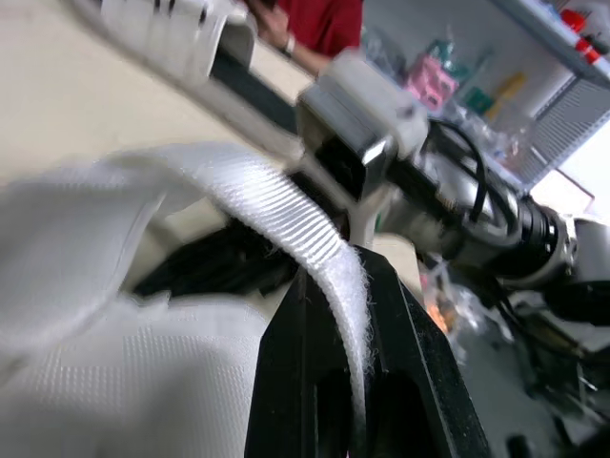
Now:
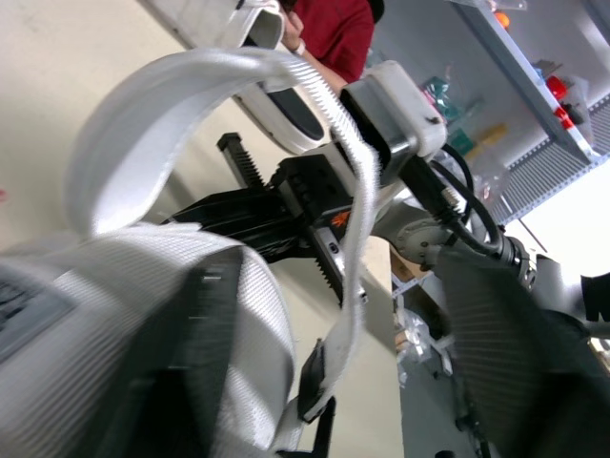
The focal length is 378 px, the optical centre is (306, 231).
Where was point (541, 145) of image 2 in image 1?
[567, 85]
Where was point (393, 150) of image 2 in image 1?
[366, 160]
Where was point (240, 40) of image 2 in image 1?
[211, 57]
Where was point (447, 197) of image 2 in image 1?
[442, 200]
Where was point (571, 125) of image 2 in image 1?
[597, 57]
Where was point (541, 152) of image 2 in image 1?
[569, 92]
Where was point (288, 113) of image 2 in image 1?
[276, 120]
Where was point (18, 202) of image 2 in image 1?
out of view
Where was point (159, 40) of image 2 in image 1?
[129, 78]
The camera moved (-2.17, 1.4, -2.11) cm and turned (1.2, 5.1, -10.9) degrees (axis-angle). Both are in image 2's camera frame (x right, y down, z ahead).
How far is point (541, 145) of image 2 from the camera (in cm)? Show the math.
Match in image 1: (567, 85)
Lens distortion: small
With the camera's turn undone = (567, 85) rotated by (-1.2, -5.1, 10.9) degrees = (539, 147)
Disparity in x = 539 − 541 = -2 px, too small to triangulate
Estimated depth ≈ 164.7 cm
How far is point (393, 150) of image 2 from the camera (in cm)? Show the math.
Match in image 1: (366, 160)
Lens distortion: small
With the camera's turn undone = (366, 160) rotated by (-1.2, -5.1, 10.9) degrees = (343, 178)
Disparity in x = 343 − 393 = -50 px
Pixels from centre = 343 − 306 = 37 px
Depth = (focal length × move right − pixels from centre × move ahead) ÷ disparity = (378 × (-2.17) − 37 × (-2.11)) ÷ (-50) = (-820.26 − (-78.07)) ÷ (-50) = -742.19 ÷ (-50) = 14.8 cm
